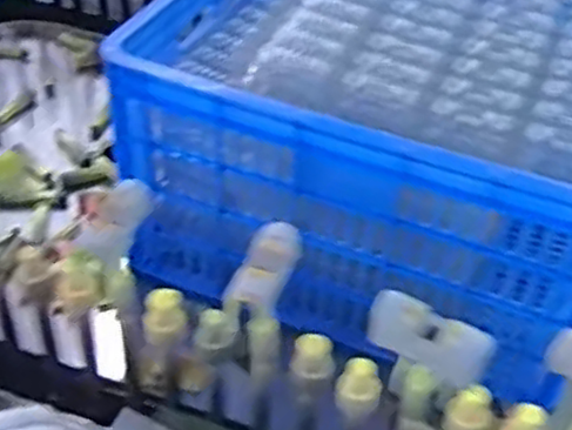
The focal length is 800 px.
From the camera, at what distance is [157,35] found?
0.791 meters

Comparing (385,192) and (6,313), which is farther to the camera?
(6,313)

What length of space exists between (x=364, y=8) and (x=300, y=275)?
270 mm

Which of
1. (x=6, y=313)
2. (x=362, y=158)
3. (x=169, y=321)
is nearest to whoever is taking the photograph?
(x=169, y=321)

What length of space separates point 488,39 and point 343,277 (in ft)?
0.881

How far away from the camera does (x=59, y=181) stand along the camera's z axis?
3.197ft

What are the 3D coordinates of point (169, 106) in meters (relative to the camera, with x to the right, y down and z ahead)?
(-0.103, -0.097, 0.721)

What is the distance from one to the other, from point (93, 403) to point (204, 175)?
0.229 metres

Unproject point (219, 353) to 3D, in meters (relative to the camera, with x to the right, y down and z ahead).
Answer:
(-0.049, 0.103, 0.606)

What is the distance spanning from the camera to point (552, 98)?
68.4 centimetres

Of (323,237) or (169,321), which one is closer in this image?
(169,321)

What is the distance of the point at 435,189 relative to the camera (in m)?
0.662

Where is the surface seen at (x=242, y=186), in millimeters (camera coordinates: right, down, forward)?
(-40, -27, 750)

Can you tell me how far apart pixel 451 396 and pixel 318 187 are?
0.230m

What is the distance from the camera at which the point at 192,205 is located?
0.798 meters

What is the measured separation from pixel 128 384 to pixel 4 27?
0.707m

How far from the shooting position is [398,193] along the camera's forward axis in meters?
0.676

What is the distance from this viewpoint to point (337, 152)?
671mm

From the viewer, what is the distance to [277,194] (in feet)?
2.403

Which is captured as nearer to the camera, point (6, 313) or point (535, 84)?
point (535, 84)

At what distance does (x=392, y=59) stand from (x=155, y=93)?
216 millimetres

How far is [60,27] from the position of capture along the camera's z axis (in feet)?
4.026

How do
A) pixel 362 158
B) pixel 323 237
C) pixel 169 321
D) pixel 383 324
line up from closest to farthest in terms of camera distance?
1. pixel 383 324
2. pixel 169 321
3. pixel 362 158
4. pixel 323 237
